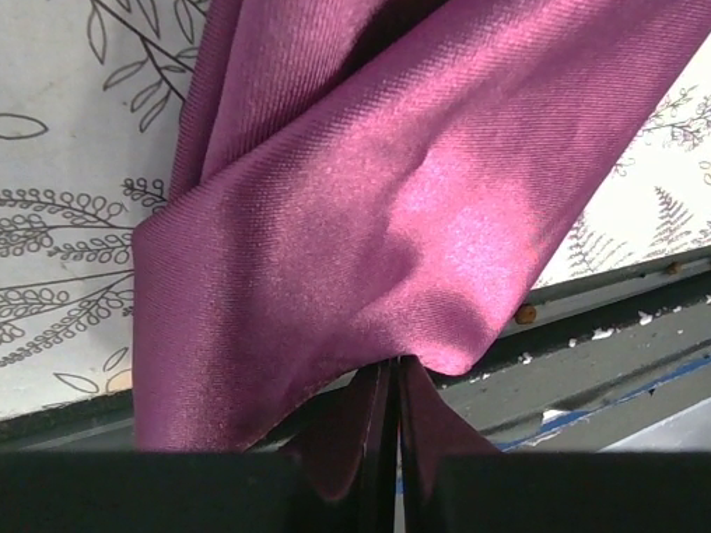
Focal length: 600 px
> What's the distance from my viewpoint to the spot at pixel (368, 293)?
A: 0.063 m
B: 0.114 m
B
> depth from camera for the spot at pixel (479, 294)
A: 0.132 m
B: 0.285 m
C: 0.617 m
D: 1.334 m
A
> For this image, determine the depth of the spot at pixel (95, 323).
A: 0.068 m
B: 0.112 m
B
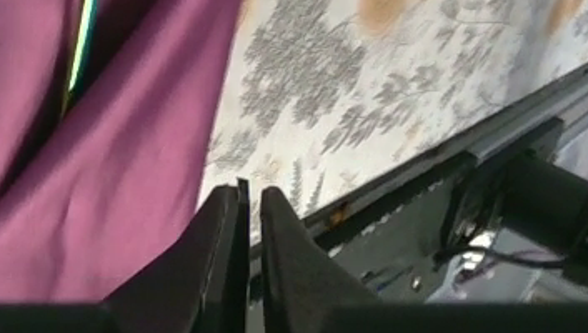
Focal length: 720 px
> What's the distance from my viewpoint to the spot at pixel (443, 258)?
A: 0.359 m
B: 0.166 m
C: 0.528 m
D: 0.244 m
C
> depth from camera for the spot at pixel (460, 144)
A: 0.848 m
B: 2.675 m
C: 1.506 m
D: 0.477 m
D
> For this image, determine the depth of the spot at pixel (164, 149).
A: 0.209 m
B: 0.365 m
A
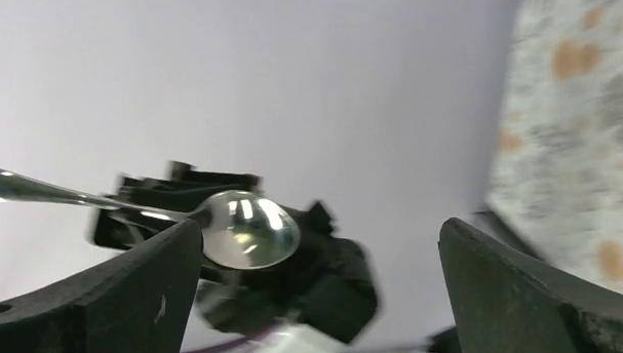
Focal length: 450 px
> What's the distance from my viewpoint to the spot at pixel (459, 83)?
A: 0.243 m
B: 1.065 m
C: 0.651 m
D: 0.398 m
C
> depth from camera for the spot at pixel (449, 24)
A: 0.340 m
B: 0.620 m
B
> For this image, determine the depth of the spot at pixel (22, 114).
A: 0.642 m
B: 1.135 m
A
